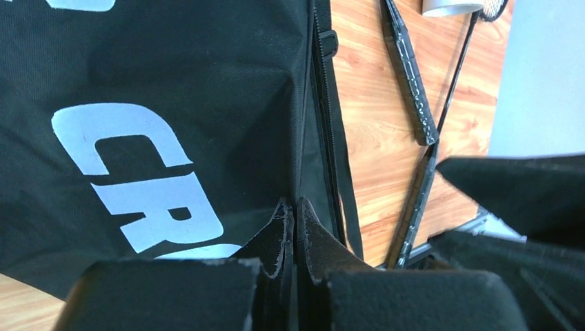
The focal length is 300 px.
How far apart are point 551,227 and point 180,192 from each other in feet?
0.777

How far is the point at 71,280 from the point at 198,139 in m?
0.117

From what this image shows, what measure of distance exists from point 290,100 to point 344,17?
12.9 cm

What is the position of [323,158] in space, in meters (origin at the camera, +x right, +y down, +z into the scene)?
(0.024, -0.009, 0.281)

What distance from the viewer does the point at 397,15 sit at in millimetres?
312

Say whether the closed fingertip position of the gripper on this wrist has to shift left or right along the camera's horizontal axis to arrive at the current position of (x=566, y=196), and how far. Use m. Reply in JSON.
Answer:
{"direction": "right", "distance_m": 0.143}

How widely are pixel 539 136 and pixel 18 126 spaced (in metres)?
0.788

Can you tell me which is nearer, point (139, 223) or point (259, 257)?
point (259, 257)

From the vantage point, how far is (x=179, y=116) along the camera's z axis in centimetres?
19.9

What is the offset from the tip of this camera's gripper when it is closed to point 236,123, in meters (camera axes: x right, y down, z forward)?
(-0.043, -0.050, 0.066)

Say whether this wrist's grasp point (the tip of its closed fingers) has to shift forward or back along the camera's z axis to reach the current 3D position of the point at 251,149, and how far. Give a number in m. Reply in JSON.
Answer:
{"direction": "forward", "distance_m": 0.074}

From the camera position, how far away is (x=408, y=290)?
32 millimetres

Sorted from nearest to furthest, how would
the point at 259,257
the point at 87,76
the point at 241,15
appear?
the point at 259,257 < the point at 87,76 < the point at 241,15

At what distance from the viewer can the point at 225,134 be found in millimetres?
215

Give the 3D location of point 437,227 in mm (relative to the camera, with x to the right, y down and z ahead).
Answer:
(248, 104, 527)

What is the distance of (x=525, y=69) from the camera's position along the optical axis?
0.612m

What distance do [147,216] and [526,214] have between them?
23.9 cm

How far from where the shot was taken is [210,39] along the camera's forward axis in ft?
0.641

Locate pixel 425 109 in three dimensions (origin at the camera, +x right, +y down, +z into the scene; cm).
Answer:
(16.3, -7.4, 37.8)

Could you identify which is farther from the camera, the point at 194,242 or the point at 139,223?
the point at 194,242

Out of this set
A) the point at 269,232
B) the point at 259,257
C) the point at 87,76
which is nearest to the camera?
the point at 259,257

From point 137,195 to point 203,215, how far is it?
0.158ft

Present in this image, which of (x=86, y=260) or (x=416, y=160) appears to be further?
(x=416, y=160)

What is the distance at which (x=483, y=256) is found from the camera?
127 mm

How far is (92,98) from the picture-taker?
173 millimetres

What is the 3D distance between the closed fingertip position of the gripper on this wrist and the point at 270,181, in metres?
0.085

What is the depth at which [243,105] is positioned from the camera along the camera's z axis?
0.213 meters
